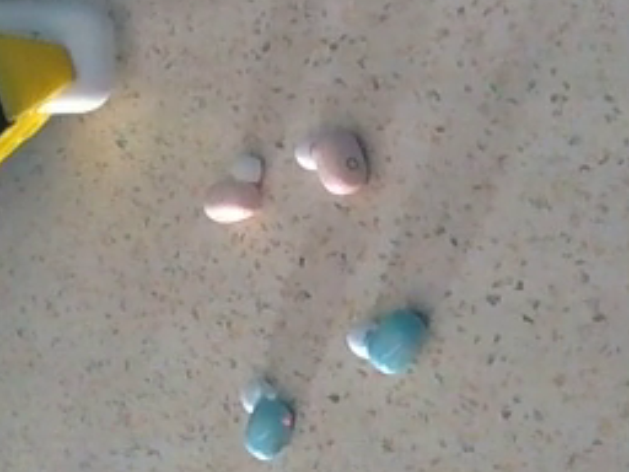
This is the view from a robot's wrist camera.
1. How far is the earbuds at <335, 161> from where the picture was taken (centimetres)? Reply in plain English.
It's about 31.5 cm away.
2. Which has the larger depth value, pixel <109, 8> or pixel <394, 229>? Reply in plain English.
Pixel <109, 8>.
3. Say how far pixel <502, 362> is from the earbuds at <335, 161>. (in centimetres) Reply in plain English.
About 8.0 cm apart.
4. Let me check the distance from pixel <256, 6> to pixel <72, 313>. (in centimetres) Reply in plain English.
Just about 16.5 cm.
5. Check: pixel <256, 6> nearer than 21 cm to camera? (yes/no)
No
